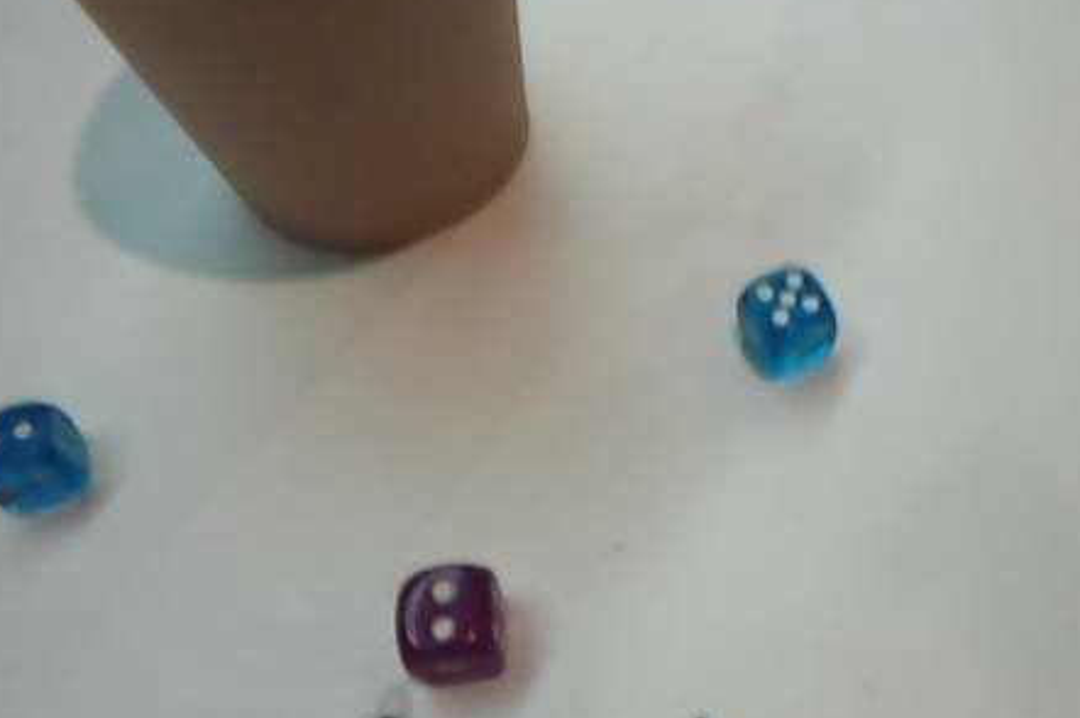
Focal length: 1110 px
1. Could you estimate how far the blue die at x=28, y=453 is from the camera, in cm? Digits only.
15.6
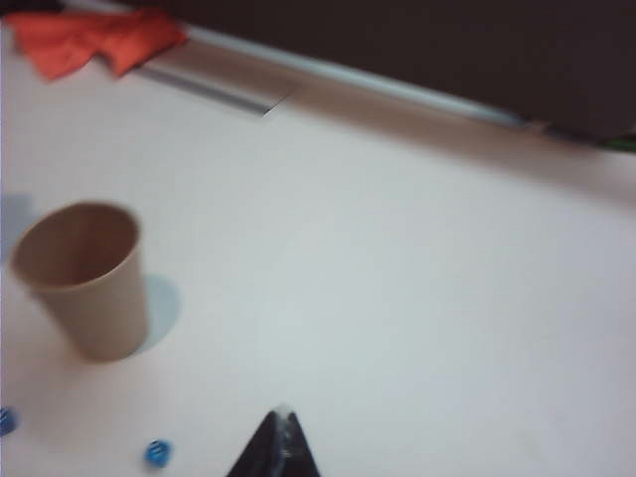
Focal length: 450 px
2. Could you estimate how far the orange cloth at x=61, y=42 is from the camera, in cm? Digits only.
66.0
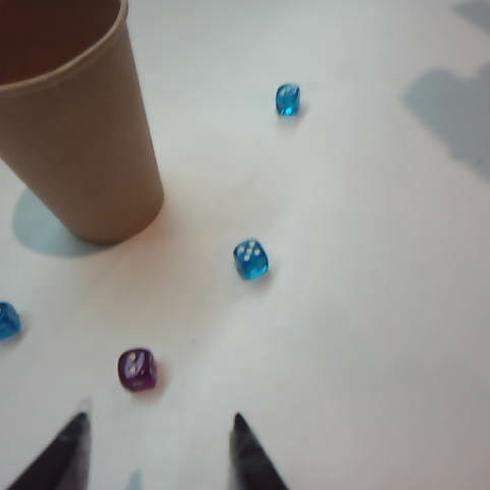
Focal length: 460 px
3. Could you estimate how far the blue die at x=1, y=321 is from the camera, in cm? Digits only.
19.7
